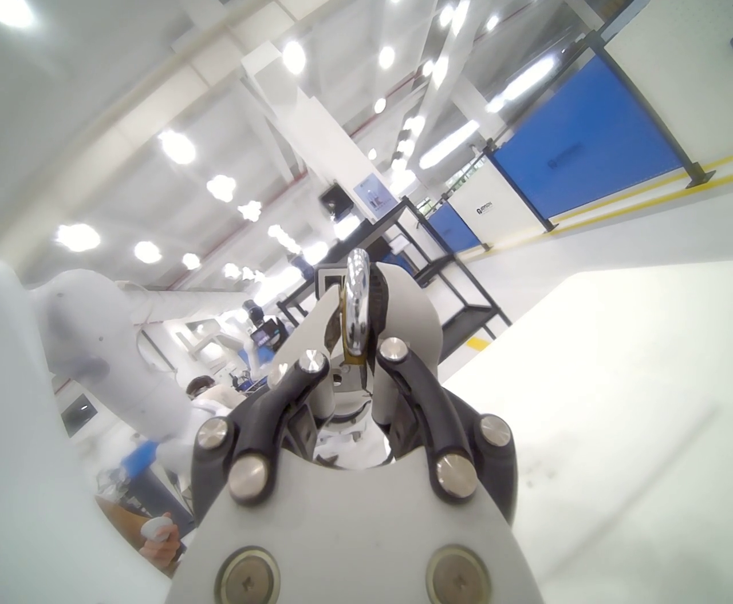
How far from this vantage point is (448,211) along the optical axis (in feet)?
14.385

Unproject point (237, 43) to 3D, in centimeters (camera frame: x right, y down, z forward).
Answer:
(-118.8, -233.8, 247.3)

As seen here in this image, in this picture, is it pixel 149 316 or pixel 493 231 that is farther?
pixel 149 316

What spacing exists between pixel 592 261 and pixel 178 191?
15.313ft

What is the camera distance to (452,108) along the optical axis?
18.105ft

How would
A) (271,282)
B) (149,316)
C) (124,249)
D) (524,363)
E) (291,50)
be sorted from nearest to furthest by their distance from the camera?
1. (524,363)
2. (291,50)
3. (124,249)
4. (149,316)
5. (271,282)

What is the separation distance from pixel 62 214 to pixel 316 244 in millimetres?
3897

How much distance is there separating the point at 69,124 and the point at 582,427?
394.1cm

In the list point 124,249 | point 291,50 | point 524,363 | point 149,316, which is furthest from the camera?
point 149,316

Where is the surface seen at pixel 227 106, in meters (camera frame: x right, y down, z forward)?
(-1.609, -2.176, 3.158)

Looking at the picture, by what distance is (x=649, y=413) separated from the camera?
0.268 m

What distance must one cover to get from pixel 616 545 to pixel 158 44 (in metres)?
3.825

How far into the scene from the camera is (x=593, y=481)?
10.14 inches

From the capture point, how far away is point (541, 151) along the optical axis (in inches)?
95.59

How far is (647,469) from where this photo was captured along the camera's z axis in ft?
0.752

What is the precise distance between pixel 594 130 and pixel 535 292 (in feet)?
4.237

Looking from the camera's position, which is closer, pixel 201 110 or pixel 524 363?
pixel 524 363

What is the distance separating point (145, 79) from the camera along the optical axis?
236.1cm

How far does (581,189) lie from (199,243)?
5.492m

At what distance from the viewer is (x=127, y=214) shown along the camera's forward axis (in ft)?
11.157

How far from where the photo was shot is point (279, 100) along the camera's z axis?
115.60 inches

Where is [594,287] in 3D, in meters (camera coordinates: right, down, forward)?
(0.453, -0.005, 0.522)
